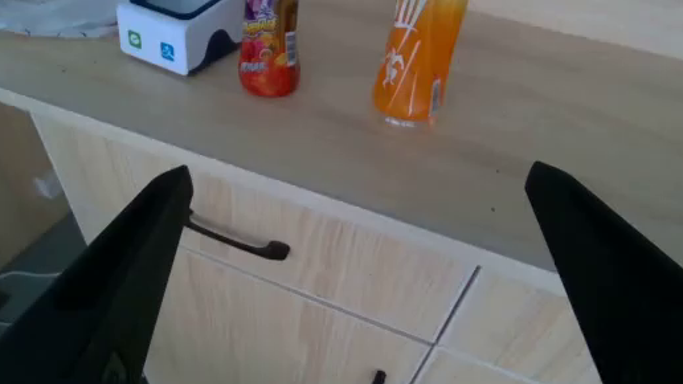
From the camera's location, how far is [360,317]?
428 mm

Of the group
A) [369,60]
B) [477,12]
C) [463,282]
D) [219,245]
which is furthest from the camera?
[477,12]

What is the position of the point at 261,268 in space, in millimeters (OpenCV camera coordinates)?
(-79, 75, 428)

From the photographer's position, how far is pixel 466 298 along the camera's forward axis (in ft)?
1.177

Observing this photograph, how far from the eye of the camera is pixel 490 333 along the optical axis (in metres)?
0.379

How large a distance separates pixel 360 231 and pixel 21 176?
1.394 metres

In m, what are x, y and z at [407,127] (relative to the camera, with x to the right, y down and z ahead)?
(0.068, -0.066, 0.453)

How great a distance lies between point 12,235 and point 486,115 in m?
1.509

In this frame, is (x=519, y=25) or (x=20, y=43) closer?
(x=20, y=43)

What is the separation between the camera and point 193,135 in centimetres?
40.9

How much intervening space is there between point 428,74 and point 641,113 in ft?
1.048

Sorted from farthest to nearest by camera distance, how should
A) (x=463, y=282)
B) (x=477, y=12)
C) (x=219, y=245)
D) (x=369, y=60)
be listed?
(x=477, y=12), (x=369, y=60), (x=219, y=245), (x=463, y=282)

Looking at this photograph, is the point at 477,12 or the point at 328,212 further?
the point at 477,12

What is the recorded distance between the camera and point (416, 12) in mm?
350

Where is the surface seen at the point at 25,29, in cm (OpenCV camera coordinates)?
(-34.5, -17.7, 46.6)

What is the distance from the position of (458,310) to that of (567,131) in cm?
25.1

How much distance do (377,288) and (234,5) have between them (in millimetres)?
348

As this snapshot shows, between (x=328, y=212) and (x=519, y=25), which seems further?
(x=519, y=25)

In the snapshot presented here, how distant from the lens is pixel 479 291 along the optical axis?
0.348 meters

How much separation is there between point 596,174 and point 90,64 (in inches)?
21.64

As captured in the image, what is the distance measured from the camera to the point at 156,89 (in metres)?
0.452

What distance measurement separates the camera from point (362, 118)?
1.491 feet

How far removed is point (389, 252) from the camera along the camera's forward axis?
354 millimetres
